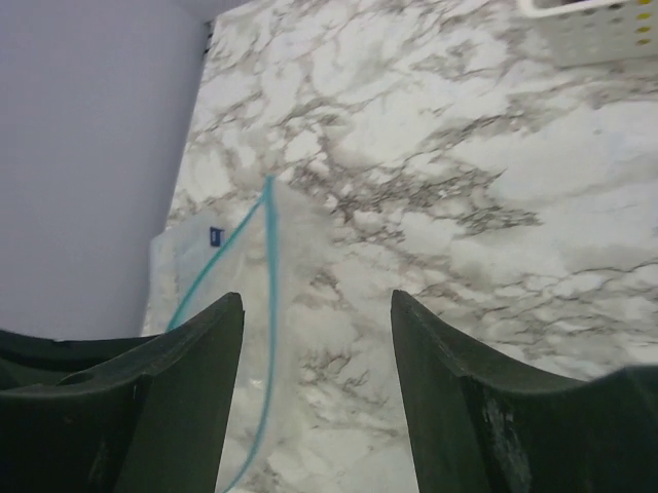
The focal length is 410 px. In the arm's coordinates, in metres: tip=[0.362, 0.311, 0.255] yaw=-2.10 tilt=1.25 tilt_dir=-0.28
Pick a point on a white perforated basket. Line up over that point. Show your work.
White perforated basket: at (590, 31)
Spot straight below the gripper: (495, 338)
Gap right in the image ≈ 0.109 m
Gap up in the image ≈ 0.208 m
Image right, in the arm's axes = (cos(yaw), sin(yaw)) = (cos(-2.10), sin(-2.10)) = (-0.505, -0.863)
Image up, in the arm's axes = (-sin(yaw), cos(yaw)) = (0.863, -0.505)
Move = gap right * image right + gap up * image up = 0.109 * (-0.505, -0.863) + 0.208 * (0.863, -0.505) = (0.124, -0.199) m
Target = tip + move = (0.362, 0.311) + (0.124, -0.199) = (0.486, 0.112) m
Distance to move = sqrt(0.124^2 + (-0.199)^2) = 0.234 m
Already lined up (within 0.02 m)? 0.234 >= 0.02, so no
